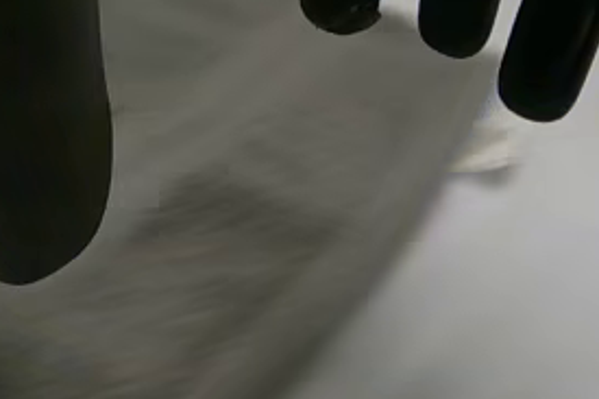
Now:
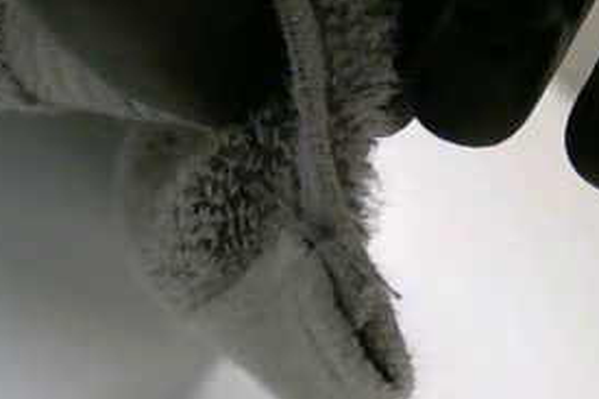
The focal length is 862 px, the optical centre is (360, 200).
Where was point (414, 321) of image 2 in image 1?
out of view
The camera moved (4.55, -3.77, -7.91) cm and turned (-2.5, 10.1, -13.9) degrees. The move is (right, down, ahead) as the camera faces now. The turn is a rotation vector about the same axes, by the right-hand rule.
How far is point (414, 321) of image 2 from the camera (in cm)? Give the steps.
Same point in image 1: out of view, so can't triangulate
Depth ~ 46.9 cm
